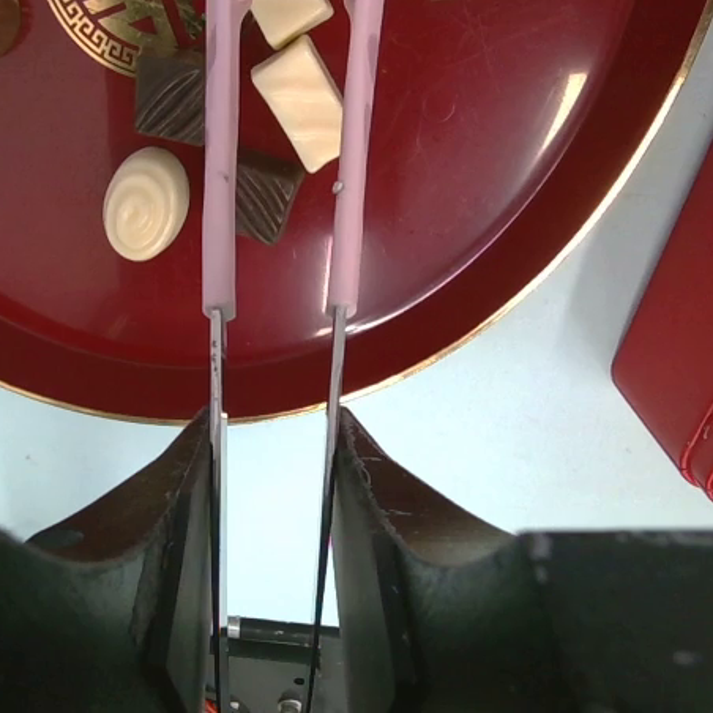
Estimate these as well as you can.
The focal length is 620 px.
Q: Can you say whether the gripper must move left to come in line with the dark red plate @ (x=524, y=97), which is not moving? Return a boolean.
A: false
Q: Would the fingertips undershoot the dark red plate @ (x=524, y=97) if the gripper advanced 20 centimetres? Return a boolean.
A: false
